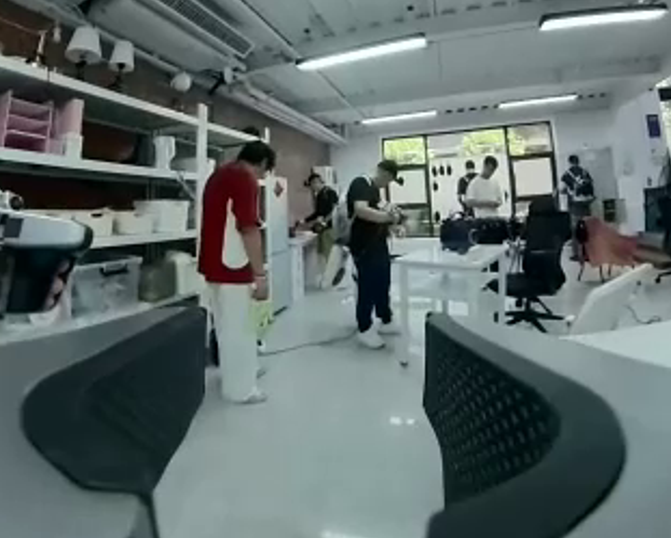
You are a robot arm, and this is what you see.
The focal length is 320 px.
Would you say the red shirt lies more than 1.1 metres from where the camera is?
yes
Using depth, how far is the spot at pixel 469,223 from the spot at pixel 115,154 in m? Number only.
2.83
